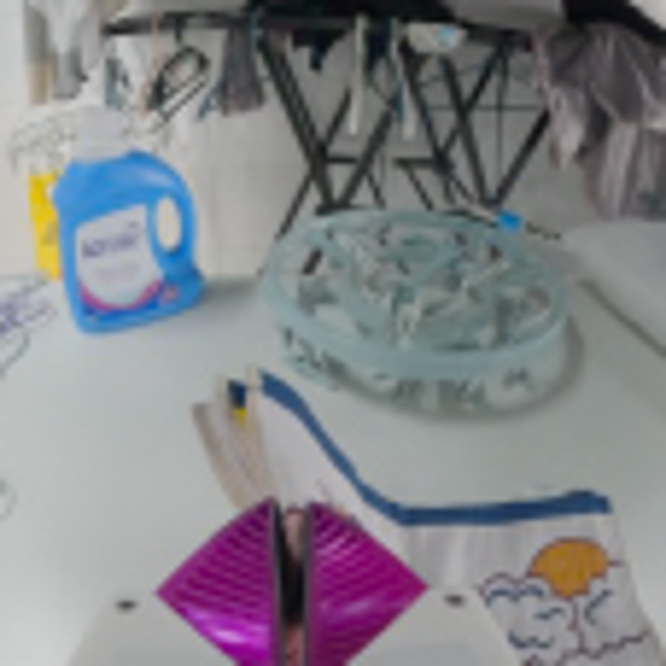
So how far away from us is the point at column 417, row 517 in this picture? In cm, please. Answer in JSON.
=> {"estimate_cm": 34.9}
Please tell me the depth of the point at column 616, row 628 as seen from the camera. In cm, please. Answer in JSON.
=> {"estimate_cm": 26.1}
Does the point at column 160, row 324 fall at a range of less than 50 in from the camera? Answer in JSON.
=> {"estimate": true}
